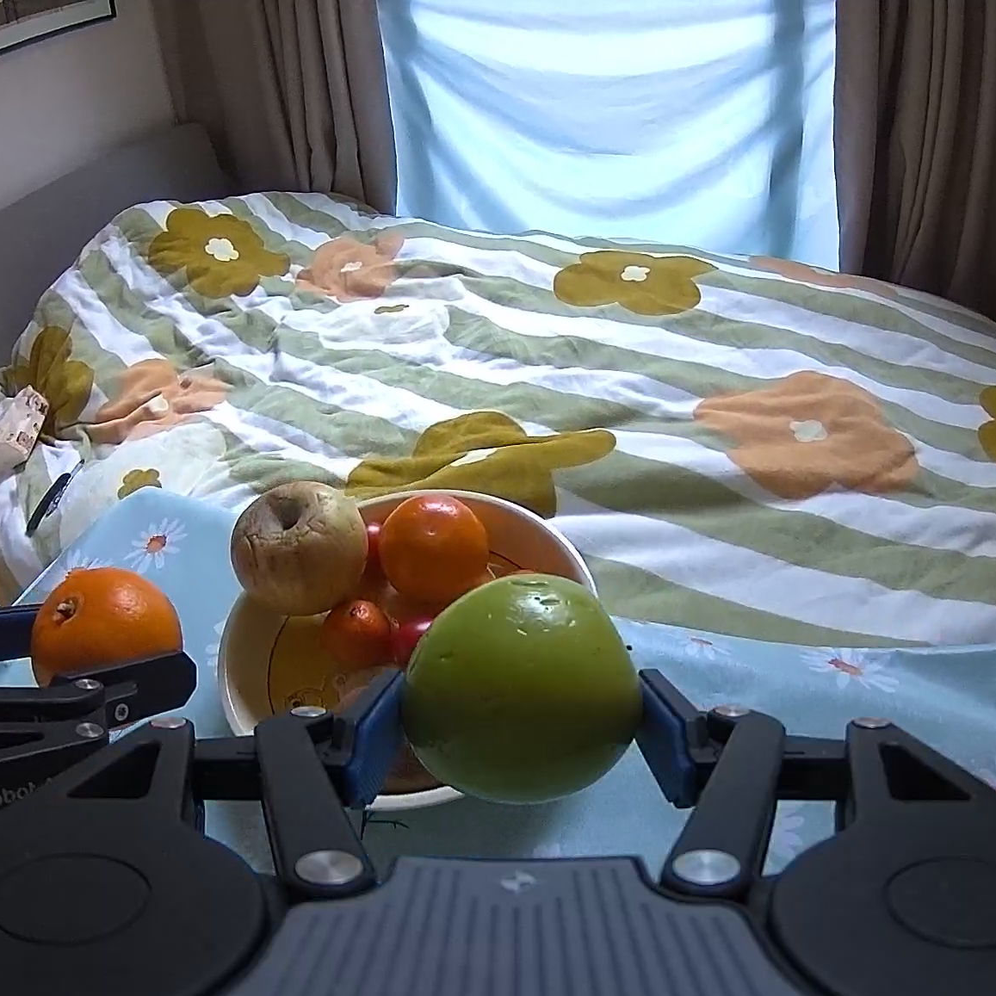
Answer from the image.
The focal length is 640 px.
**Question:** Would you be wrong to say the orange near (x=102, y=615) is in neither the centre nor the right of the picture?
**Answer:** No

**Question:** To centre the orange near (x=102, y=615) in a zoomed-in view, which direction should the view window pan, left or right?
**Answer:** Left

